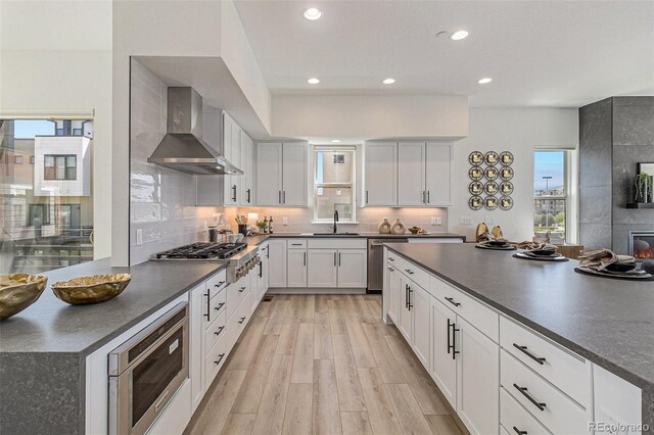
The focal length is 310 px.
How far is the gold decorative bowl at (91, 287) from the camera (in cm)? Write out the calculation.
Opposite edges: (52, 290), (131, 278)
Real size ≈ 33.3 cm
Apparent size = √((131 − 52)² + (290 − 278)²) = 80 px
Depth = focal length × real size / apparent size = 310 × 33.3 / 80 = 129.0 cm
